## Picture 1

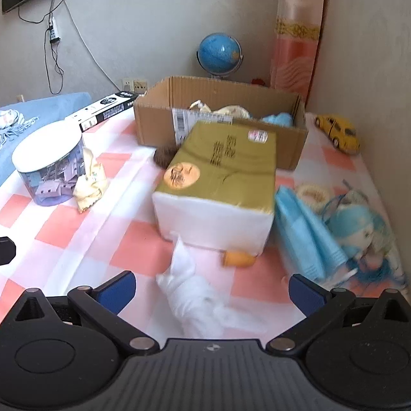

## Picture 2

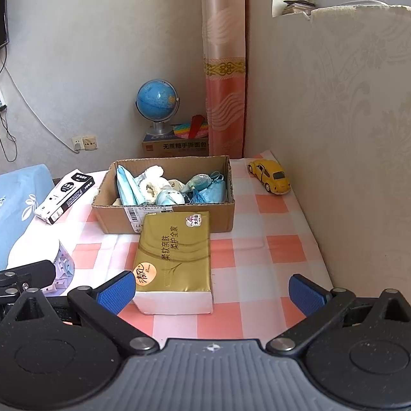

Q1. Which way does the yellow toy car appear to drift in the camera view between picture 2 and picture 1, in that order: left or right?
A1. right

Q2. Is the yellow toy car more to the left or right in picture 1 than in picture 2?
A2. right

